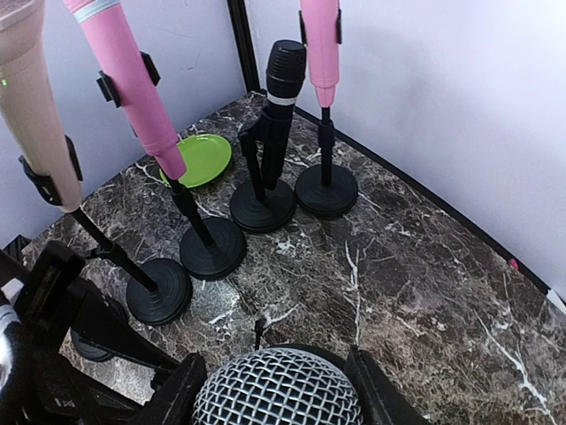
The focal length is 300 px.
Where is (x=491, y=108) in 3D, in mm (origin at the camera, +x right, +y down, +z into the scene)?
(289, -140, 317)

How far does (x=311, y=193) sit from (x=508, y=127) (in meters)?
0.323

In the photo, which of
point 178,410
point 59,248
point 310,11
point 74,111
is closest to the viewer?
point 178,410

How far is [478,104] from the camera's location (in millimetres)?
332

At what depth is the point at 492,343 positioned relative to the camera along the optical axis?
0.327 meters

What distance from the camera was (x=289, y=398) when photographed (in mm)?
64

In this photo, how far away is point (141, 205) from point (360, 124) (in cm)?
45.8

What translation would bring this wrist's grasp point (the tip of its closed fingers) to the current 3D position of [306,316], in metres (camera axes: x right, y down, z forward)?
(0.043, 0.089, 0.304)

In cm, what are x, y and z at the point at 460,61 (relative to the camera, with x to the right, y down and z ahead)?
(24.5, -20.0, 31.4)

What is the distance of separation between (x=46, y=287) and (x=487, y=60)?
0.465 m

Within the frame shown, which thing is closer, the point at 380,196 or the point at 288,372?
the point at 288,372

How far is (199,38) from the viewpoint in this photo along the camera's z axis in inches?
23.79

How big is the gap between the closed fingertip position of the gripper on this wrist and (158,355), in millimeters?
87

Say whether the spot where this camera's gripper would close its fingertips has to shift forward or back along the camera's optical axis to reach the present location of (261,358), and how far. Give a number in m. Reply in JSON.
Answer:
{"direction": "back", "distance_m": 0.018}

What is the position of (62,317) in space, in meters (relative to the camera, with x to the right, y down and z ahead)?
(-0.094, 0.046, 0.106)

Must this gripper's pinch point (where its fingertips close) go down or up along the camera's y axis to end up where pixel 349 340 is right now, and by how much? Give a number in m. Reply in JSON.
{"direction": "down", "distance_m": 0.117}

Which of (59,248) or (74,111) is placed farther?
(74,111)

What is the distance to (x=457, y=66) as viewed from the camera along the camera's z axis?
32.3 centimetres

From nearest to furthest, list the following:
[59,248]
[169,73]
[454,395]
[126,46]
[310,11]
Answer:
[59,248] < [126,46] < [310,11] < [454,395] < [169,73]

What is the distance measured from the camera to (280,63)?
0.967 ft

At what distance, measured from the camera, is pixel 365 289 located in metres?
0.409

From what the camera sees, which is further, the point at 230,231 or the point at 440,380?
the point at 230,231

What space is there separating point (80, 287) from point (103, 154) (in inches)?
24.09

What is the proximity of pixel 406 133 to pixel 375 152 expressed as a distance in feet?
0.344

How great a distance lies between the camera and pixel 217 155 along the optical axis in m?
0.586

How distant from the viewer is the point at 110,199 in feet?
1.885

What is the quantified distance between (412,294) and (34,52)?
46.8cm
